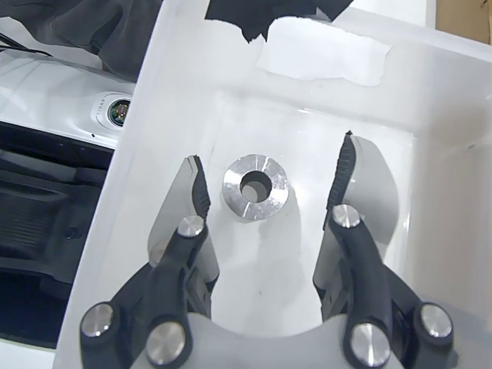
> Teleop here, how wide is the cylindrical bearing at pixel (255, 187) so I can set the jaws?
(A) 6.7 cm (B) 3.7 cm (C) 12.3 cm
B
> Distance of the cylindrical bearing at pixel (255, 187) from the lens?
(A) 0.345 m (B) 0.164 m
B
